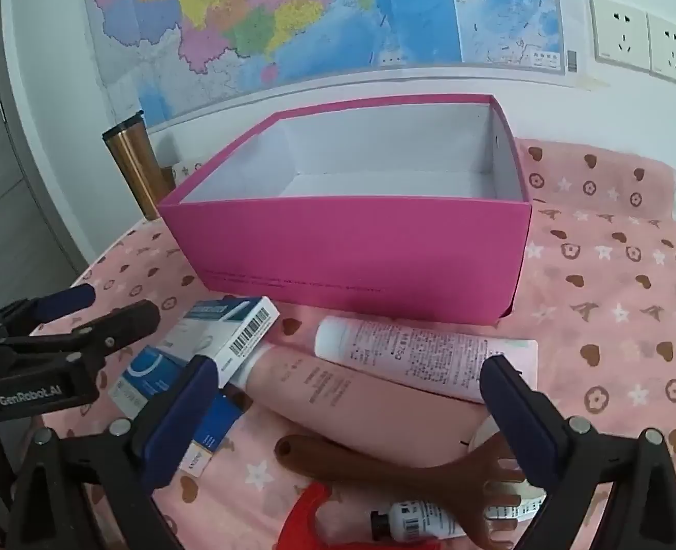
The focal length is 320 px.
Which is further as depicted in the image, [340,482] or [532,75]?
[532,75]

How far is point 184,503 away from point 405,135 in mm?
430

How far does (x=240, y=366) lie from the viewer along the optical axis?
0.643 feet

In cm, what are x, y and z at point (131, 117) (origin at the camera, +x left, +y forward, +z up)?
(35.7, 41.0, 26.6)

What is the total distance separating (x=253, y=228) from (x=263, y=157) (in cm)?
20.7

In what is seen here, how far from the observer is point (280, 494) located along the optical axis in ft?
0.499

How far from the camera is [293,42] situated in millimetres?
350

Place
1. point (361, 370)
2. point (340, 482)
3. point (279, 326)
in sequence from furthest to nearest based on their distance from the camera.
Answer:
point (279, 326) > point (361, 370) > point (340, 482)

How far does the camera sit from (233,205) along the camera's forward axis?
21.1 cm

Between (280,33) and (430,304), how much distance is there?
409mm

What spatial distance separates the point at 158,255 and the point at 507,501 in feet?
1.519

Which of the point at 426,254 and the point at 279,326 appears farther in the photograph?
the point at 279,326

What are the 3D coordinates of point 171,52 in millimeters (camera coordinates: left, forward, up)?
(308, 411, 401)

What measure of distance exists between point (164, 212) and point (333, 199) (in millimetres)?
168

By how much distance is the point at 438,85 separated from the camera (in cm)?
33.1

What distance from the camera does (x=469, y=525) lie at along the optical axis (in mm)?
100

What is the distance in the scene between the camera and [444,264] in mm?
185

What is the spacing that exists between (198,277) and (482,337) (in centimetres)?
29.5

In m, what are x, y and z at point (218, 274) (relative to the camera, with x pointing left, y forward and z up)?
(0.114, 0.287, 0.000)

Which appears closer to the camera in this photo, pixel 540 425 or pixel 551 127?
pixel 540 425

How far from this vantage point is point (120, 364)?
25.3 centimetres

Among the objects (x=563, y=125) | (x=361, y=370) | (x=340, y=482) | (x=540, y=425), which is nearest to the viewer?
(x=540, y=425)

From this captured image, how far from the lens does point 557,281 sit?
220 mm
